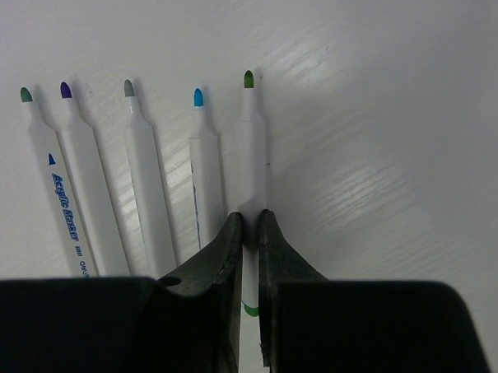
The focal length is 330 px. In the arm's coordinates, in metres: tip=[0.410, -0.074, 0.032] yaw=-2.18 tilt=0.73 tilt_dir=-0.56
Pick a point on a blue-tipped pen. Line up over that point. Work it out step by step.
Blue-tipped pen: at (204, 167)
Going straight down, the gripper lands at: (254, 217)
Error right in the image ≈ -0.022 m
Error up in the image ≈ 0.024 m
Image right, in the arm's axes = (cos(yaw), sin(yaw)) = (cos(-2.18), sin(-2.18)) = (-0.572, -0.820)
Image up, in the arm's axes = (-sin(yaw), cos(yaw)) = (0.820, -0.572)
Move = error right · image right + error up · image up = -0.022 · (-0.572, -0.820) + 0.024 · (0.820, -0.572) = (0.032, 0.004) m
Goal = tip + move = (0.410, -0.074) + (0.032, 0.004) = (0.442, -0.070) m
Distance to move = √(0.032² + 0.004²) = 0.032 m
Already lined up (within 0.02 m)? 0.032 ≥ 0.02, so no
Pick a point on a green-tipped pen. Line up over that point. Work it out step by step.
Green-tipped pen: at (251, 142)
Going straight down, the gripper lands at: (254, 217)
Error right in the image ≈ 0.000 m
Error up in the image ≈ 0.035 m
Image right, in the arm's axes = (cos(yaw), sin(yaw)) = (cos(-2.18), sin(-2.18)) = (-0.572, -0.820)
Image up, in the arm's axes = (-sin(yaw), cos(yaw)) = (0.820, -0.572)
Move = error right · image right + error up · image up = 0.000 · (-0.572, -0.820) + 0.035 · (0.820, -0.572) = (0.029, -0.020) m
Goal = tip + move = (0.410, -0.074) + (0.029, -0.020) = (0.439, -0.094) m
Distance to move = √(0.029² + (-0.020)²) = 0.035 m
Already lined up (within 0.02 m)? 0.035 ≥ 0.02, so no
